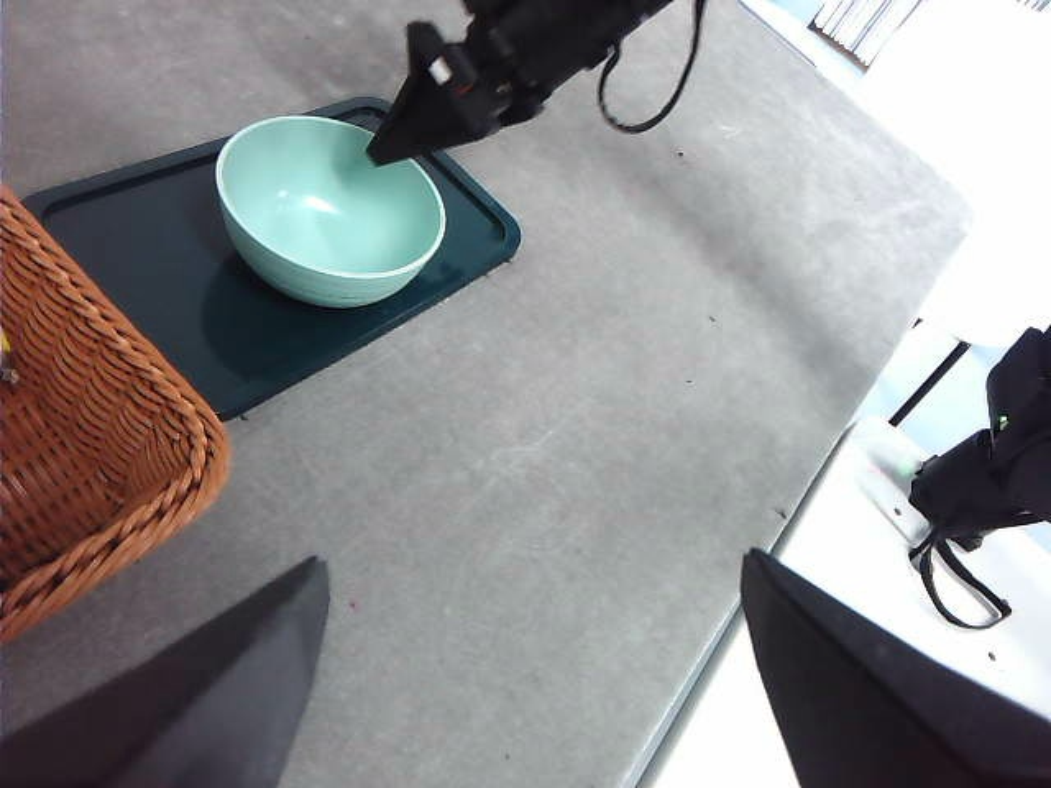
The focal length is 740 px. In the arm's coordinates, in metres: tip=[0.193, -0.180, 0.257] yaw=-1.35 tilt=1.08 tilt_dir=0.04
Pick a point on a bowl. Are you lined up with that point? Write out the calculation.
Bowl: at (330, 204)
Spot straight below the gripper: below the picture
Offset right in the picture ≈ -0.068 m
Offset up in the picture ≈ 0.336 m
Picture right, in the arm's axes = (cos(yaw), sin(yaw)) = (cos(-1.35), sin(-1.35)) = (0.219, -0.976)
Picture up, in the arm's axes = (-sin(yaw), cos(yaw)) = (0.976, 0.219)
Move = offset right · picture right + offset up · picture up = -0.068 · (0.219, -0.976) + 0.336 · (0.976, 0.219) = (0.313, 0.140) m
Target = tip + move = (0.193, -0.180) + (0.313, 0.140) = (0.506, -0.040) m
Distance to move = √(0.313² + 0.140²) = 0.343 m
Lined up (within 0.02 m)? 0.343 ≥ 0.02, so no
